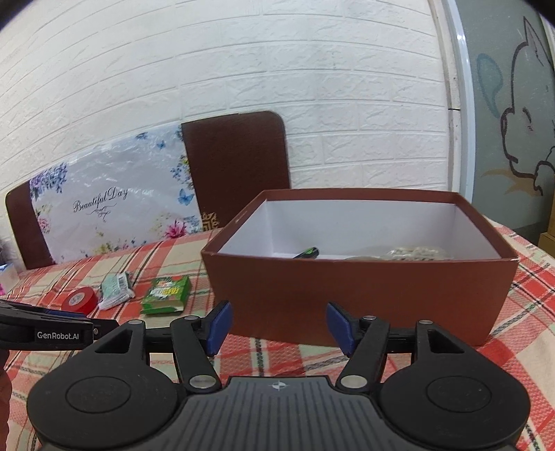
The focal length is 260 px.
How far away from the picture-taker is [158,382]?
0.052m

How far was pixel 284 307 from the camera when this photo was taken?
0.713ft

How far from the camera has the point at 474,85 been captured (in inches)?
18.83

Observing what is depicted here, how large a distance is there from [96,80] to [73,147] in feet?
0.557

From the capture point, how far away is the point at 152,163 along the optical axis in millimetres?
474

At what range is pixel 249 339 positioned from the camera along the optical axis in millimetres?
256

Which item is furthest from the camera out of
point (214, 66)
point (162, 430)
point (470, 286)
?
point (214, 66)

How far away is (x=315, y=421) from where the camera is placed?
1.72 inches

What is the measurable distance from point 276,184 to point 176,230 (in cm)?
24.2

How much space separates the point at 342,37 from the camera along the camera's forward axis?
0.433m

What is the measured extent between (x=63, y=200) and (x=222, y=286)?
1.792ft

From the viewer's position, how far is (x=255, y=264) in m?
0.201

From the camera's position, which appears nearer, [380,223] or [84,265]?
[380,223]

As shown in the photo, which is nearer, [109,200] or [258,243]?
[258,243]

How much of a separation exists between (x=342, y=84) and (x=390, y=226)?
14.37 inches

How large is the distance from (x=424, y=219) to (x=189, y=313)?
0.334m

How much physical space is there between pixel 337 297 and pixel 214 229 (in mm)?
391

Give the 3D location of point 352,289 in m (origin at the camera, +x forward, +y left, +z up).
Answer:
(0.188, -0.054, -0.033)

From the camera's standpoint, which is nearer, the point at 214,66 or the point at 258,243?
the point at 258,243

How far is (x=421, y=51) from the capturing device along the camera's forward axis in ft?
1.493

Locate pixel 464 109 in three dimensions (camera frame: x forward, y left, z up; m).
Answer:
(0.499, -0.506, 0.375)

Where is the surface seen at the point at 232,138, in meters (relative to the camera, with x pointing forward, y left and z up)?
(0.485, 0.097, 0.216)

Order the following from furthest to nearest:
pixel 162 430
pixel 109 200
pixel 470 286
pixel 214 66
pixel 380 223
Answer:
pixel 109 200 > pixel 214 66 > pixel 380 223 > pixel 470 286 > pixel 162 430
